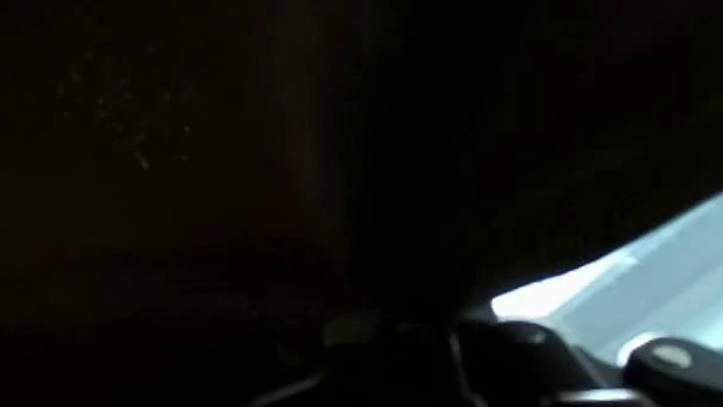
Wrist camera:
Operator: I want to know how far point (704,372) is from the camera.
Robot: Close to 0.123 m.
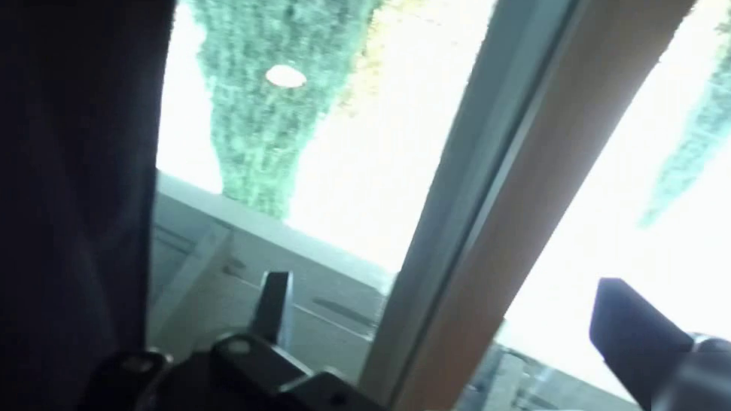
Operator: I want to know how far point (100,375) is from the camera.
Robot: Close to 0.100 m.
